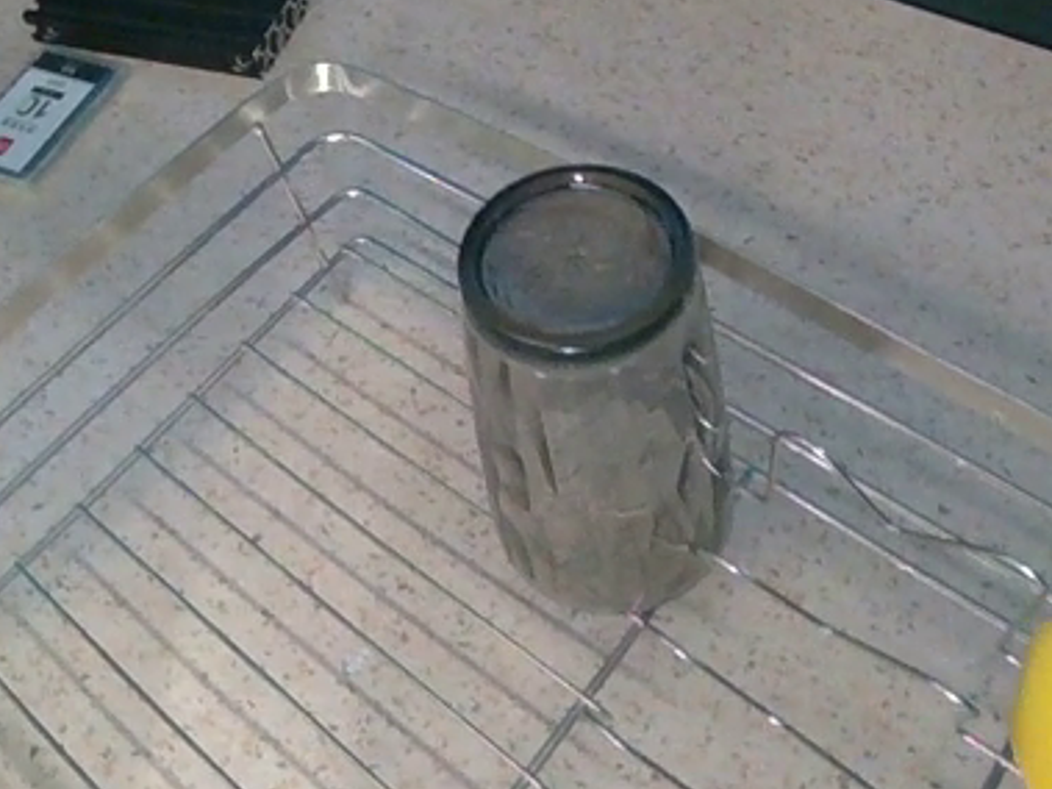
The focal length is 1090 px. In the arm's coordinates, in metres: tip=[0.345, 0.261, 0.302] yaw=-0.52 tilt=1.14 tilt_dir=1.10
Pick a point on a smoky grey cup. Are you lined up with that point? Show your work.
Smoky grey cup: pixel (589, 401)
Spot straight below the gripper: below the picture
Offset right in the picture ~ 0.015 m
Offset up in the picture ~ 0.112 m
Picture right, in the arm's axes = (cos(yaw), sin(yaw)) = (cos(-0.52), sin(-0.52)) = (0.868, -0.497)
Picture up, in the arm's axes = (-sin(yaw), cos(yaw)) = (0.497, 0.868)
Move = offset right * picture right + offset up * picture up = 0.015 * (0.868, -0.497) + 0.112 * (0.497, 0.868) = (0.069, 0.090) m
Goal = tip + move = (0.345, 0.261) + (0.069, 0.090) = (0.414, 0.351) m
Length of the move = sqrt(0.069**2 + 0.090**2) = 0.113 m
Lined up (within 0.02 m)? 0.113 >= 0.02, so no
